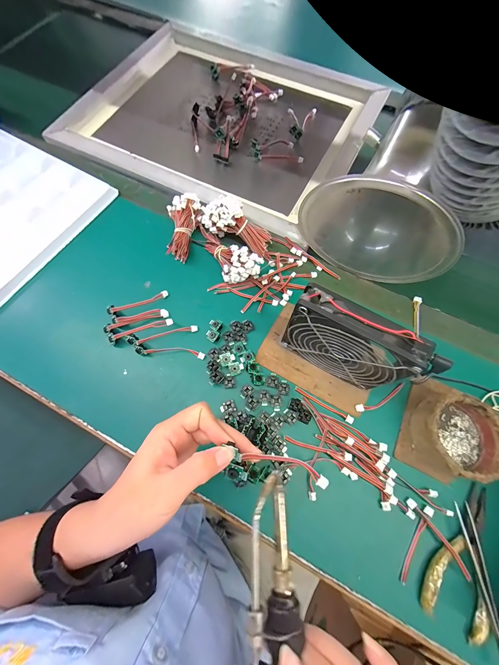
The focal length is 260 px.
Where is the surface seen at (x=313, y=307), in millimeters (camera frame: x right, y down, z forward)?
(57, -22, 226)

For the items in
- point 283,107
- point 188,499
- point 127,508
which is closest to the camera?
point 127,508

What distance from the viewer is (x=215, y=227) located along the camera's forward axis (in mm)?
365

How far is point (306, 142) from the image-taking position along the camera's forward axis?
1.593 feet

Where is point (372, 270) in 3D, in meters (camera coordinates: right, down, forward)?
(0.172, -0.087, 0.356)

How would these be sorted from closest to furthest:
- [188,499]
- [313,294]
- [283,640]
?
[283,640] → [313,294] → [188,499]

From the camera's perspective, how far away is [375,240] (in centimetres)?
33.4

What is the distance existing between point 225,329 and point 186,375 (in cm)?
7.8

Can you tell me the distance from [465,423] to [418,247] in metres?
0.216

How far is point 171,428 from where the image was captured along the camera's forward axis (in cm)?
19.9

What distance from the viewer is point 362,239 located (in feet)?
1.095

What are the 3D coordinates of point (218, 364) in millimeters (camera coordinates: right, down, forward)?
(-39, 40, 317)

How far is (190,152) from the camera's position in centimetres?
47.4

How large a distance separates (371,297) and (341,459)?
223 millimetres

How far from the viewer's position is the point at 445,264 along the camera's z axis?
276mm

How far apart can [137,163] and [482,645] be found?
740mm

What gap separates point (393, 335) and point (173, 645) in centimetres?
29.6

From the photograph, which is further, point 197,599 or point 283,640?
point 197,599

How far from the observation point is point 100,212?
413mm

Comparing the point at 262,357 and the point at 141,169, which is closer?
the point at 262,357

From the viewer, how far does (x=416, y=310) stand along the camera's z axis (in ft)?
1.166

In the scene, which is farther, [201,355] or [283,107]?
[283,107]

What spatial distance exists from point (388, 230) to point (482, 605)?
40.3 cm
